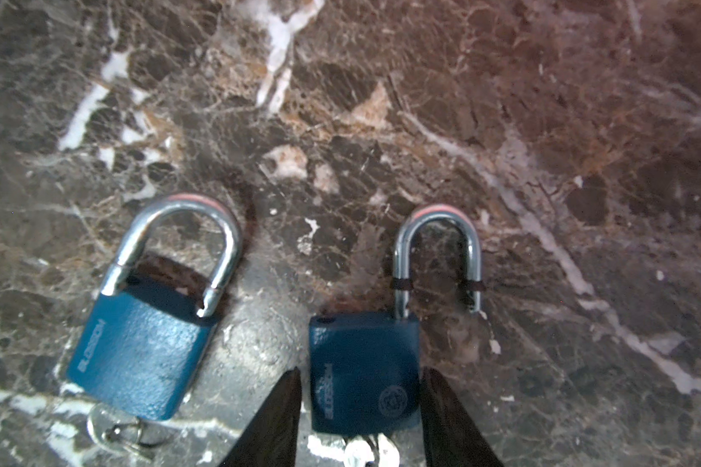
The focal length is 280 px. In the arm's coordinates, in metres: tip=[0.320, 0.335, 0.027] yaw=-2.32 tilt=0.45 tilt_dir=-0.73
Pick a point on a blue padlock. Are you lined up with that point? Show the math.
Blue padlock: at (149, 331)
Spot straight below the gripper: (354, 385)
Offset right in the image ≈ -0.065 m
Offset up in the image ≈ 0.019 m
Image right, in the arm's axes = (cos(yaw), sin(yaw)) = (cos(-2.32), sin(-2.32)) = (-0.681, -0.732)
Image up, in the arm's axes = (-sin(yaw), cos(yaw)) = (0.732, -0.681)
Move = offset right · image right + offset up · image up = -0.065 · (-0.681, -0.732) + 0.019 · (0.732, -0.681) = (0.058, 0.035) m
Target = tip + move = (0.320, 0.335) + (0.058, 0.035) = (0.378, 0.370) m
Length of the move = √(0.058² + 0.035²) = 0.068 m
Lined up (within 0.02 m)? 0.068 ≥ 0.02, so no
